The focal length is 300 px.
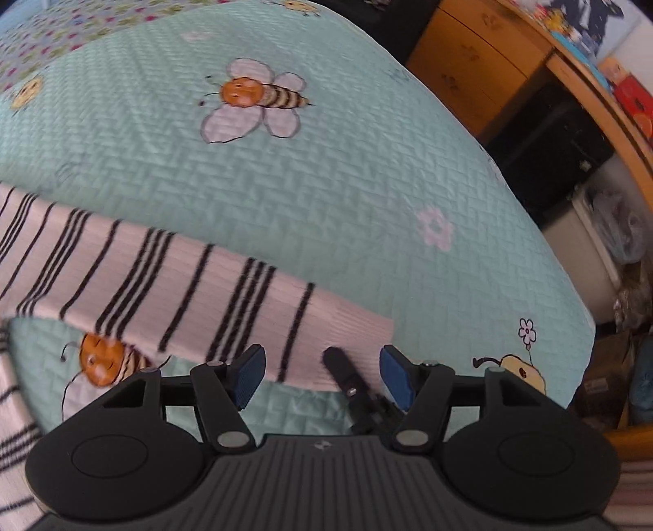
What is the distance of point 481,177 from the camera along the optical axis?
364mm

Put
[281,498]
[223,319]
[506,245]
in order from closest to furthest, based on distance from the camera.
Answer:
[281,498] → [223,319] → [506,245]

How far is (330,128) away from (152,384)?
33.0 centimetres

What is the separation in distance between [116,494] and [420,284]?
0.280 metres

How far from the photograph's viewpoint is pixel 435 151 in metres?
0.358

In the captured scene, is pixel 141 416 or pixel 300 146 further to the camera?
pixel 300 146

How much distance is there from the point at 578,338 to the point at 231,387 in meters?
0.465

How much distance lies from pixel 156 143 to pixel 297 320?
0.792 feet

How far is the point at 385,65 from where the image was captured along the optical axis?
42.9cm

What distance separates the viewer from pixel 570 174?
83.8cm

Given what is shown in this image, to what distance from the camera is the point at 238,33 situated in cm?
38.6

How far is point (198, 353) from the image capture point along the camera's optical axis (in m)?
0.211

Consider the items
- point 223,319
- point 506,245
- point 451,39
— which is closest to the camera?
point 223,319

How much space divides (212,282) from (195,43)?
0.424m

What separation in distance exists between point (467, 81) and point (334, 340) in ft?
3.445

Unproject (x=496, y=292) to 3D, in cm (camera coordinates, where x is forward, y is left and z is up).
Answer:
(30.1, -19.6, -1.8)

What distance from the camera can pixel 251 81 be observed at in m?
0.337

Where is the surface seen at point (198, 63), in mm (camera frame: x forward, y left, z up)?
(336, 180, 308)

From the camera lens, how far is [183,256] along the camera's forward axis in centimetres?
23.4

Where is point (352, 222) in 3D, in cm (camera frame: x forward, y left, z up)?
(28.7, -2.9, 5.1)

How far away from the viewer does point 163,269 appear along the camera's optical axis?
22.7 cm

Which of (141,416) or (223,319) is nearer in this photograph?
(141,416)

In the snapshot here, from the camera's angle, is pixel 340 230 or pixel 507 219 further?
pixel 507 219
